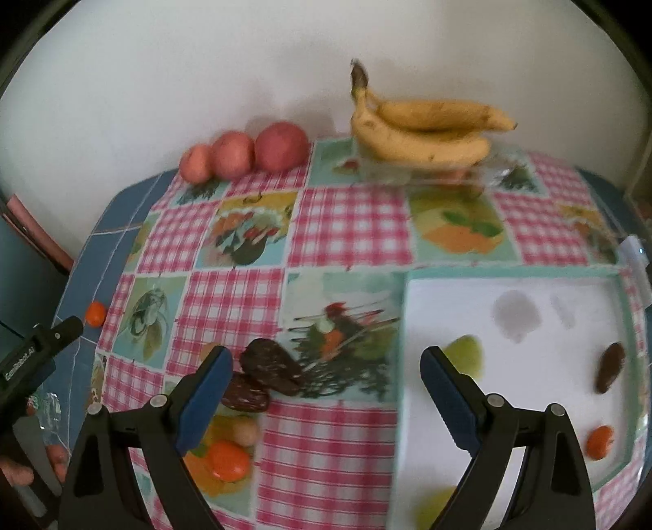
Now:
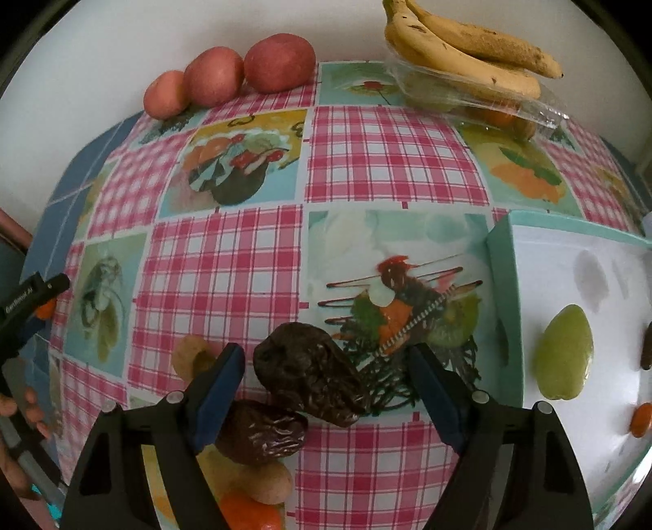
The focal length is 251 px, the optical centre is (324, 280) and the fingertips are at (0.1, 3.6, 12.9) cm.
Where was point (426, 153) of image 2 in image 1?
[373, 227]
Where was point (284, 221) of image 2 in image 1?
[273, 278]
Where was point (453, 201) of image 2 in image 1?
[384, 264]
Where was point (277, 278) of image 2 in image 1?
[266, 313]
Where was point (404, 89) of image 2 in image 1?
[367, 172]
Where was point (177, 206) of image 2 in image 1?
[208, 262]
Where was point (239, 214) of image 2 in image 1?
[247, 272]
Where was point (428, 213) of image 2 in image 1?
[364, 273]
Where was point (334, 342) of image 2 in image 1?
[288, 352]
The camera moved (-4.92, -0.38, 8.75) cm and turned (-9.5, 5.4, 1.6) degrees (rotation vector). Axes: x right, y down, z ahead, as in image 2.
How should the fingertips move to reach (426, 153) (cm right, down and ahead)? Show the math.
Match in image 1: (373, 227)
Lens distortion: too large to triangulate
Depth by eye ≈ 15.5 cm
Right of the camera ≈ 7.4 cm
Down from the camera ≈ -9.2 cm
Offset = (right, down, depth) - fingertips = (7.4, -9.2, 15.5) - (0.1, 3.6, 12.9) = (7.3, -12.8, 2.6) cm
If I closed now, would that point be between the fingertips? no
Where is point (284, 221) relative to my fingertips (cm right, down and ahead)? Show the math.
Match in image 1: (273, 278)
Lens distortion: small
Without the rotation = (273, 278) rotated by (9.5, -5.4, -1.6) degrees = (246, 237)
Disparity in x = 246 - 284 = -38 px
Pixels from centre = 246 - 324 = -78 px
Depth = (focal length * move right - pixels from centre * move ahead) / disparity = (251 * (-4.92) - (-78) * 8.75) / (-38) = (-1234.92 - (-682.5)) / (-38) = -552.42 / (-38) = 14.5 cm
Right of the camera ≈ -2.4 cm
Down from the camera ≈ -3.5 cm
Offset = (right, down, depth) - fingertips = (-2.4, -3.5, 14.5) - (0.1, 3.6, 12.9) = (-2.5, -7.1, 1.6) cm
If I closed now, would that point be between the fingertips? no
